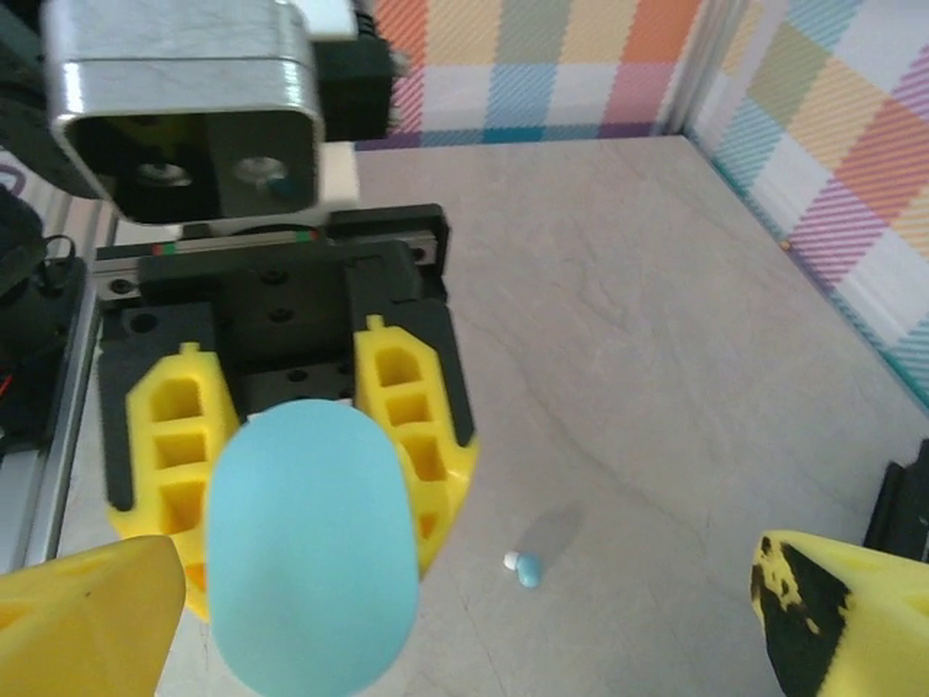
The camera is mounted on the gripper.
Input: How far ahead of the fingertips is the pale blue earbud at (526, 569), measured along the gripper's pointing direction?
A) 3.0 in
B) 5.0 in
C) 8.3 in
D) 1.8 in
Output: C) 8.3 in
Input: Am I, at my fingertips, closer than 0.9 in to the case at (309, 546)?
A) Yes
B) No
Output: B) No
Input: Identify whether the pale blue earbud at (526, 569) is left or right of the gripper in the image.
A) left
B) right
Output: B) right
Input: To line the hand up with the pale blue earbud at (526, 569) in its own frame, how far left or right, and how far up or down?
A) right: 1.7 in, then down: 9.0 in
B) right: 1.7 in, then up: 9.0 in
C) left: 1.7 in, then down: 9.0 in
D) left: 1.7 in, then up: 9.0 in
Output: A) right: 1.7 in, then down: 9.0 in
